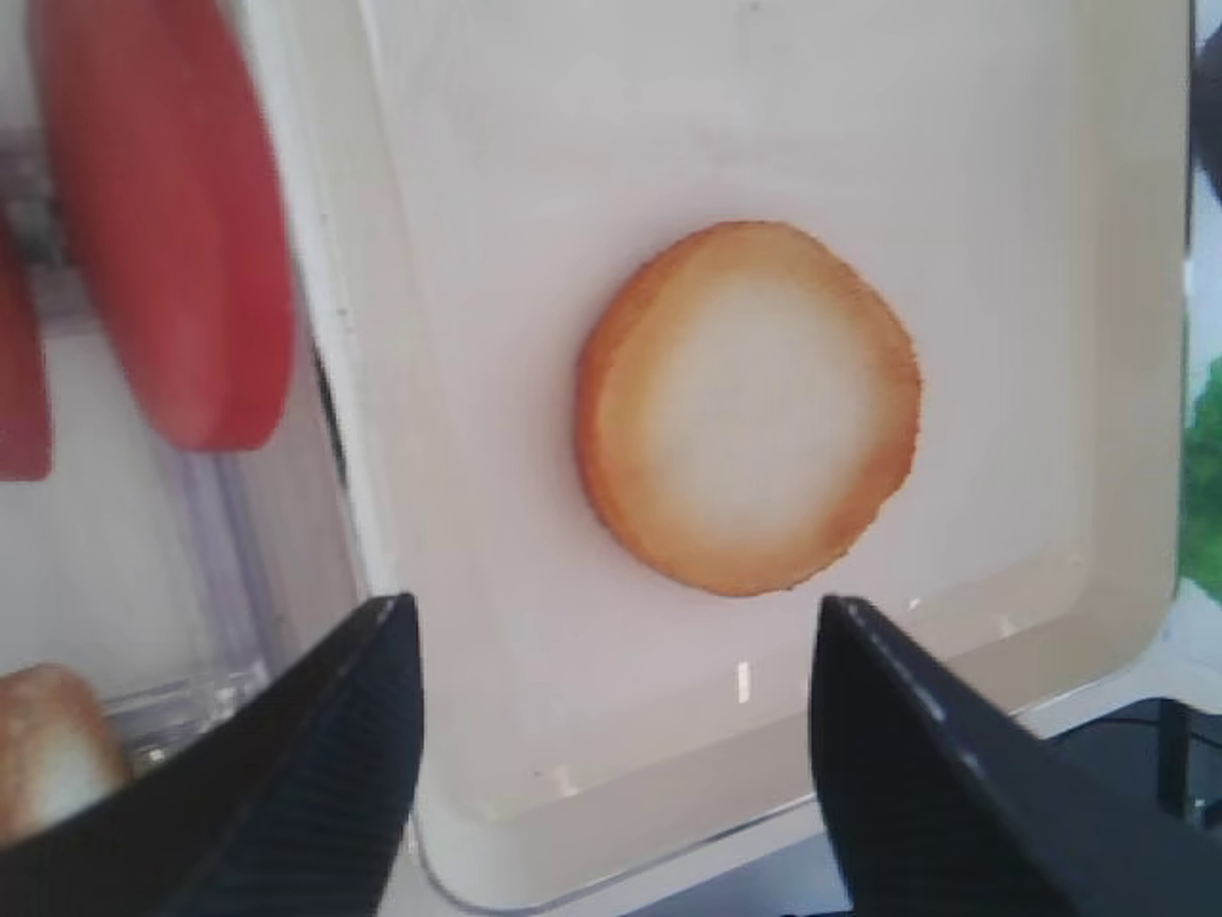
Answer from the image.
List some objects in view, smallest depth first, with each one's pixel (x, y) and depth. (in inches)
red plastic object: [163, 165]; 4.7 in
red plastic object: [25, 423]; 5.5 in
clear plastic container: [176, 583]; 7.9 in
orange round object: [749, 405]; 9.3 in

